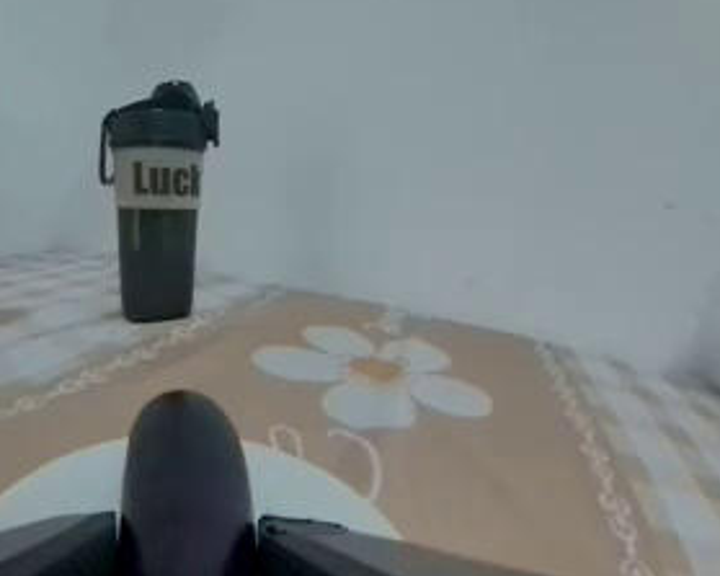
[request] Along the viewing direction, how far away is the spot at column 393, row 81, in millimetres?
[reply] 476 mm
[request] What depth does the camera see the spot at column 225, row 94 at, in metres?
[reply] 0.52 m
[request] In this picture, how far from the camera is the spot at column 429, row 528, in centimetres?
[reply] 16 cm
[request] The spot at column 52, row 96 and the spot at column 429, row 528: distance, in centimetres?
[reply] 91 cm
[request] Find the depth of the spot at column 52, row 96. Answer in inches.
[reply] 23 in
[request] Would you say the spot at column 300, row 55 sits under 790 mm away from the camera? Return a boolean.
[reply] true
